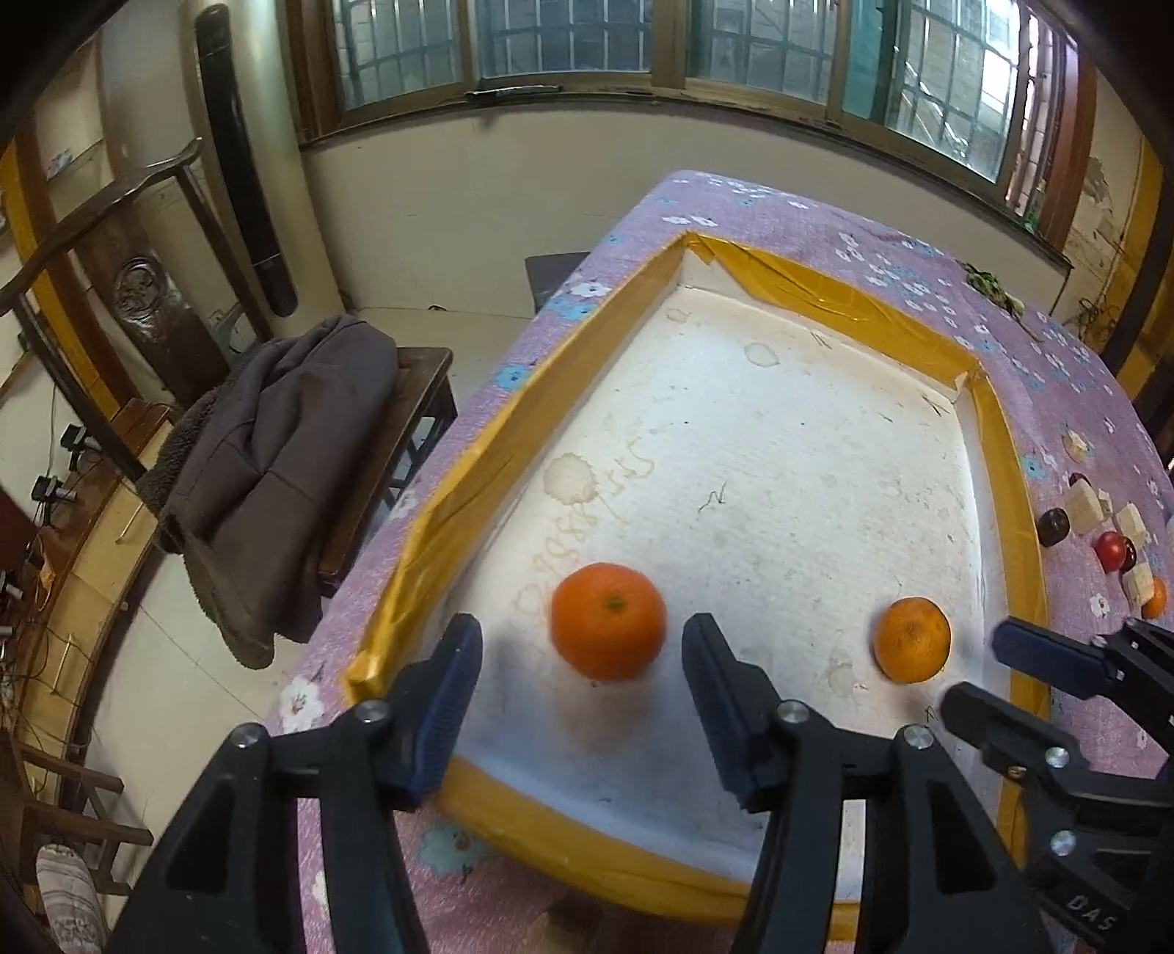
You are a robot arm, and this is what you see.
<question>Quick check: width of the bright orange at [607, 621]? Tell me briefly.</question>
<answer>It measures about 0.035 metres.</answer>
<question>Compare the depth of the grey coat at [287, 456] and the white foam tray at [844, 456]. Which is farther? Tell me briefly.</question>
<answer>Farther: the grey coat</answer>
